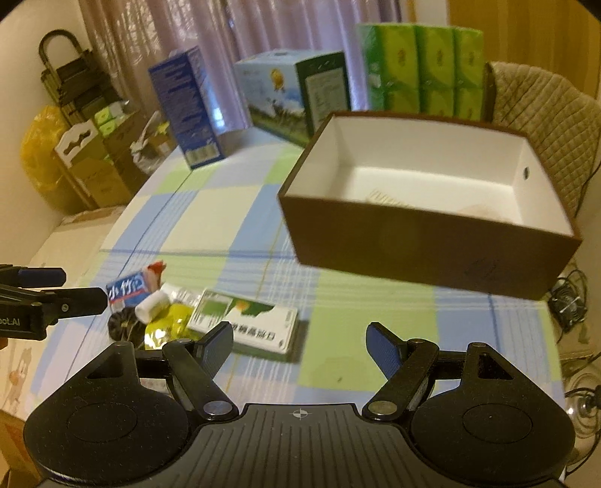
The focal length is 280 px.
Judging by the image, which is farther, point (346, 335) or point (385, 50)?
point (385, 50)

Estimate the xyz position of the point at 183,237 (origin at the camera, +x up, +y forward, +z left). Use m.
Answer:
(0.041, 0.474, 0.208)

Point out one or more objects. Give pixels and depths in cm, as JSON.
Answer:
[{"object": "brown box", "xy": [425, 240], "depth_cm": 26.8}]

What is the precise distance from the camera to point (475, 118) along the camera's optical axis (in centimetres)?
47.3

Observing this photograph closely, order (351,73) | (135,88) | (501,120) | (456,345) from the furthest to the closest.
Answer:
(135,88) → (351,73) → (501,120) → (456,345)

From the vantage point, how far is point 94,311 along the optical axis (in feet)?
0.517

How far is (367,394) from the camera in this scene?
256 mm

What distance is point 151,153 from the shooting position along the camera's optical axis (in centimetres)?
111.0

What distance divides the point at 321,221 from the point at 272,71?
0.397 m

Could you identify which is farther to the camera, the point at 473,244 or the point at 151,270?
the point at 151,270

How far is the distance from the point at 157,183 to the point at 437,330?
2.226ft

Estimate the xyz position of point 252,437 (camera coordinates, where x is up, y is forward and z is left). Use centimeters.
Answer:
(-3.6, 4.9, 1.0)

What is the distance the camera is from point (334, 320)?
320mm

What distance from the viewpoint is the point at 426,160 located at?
0.437 meters

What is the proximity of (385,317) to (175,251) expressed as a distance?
35.3 cm

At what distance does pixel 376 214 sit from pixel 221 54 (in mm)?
1518

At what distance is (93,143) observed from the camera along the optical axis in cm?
106.2

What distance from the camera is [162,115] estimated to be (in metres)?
1.146
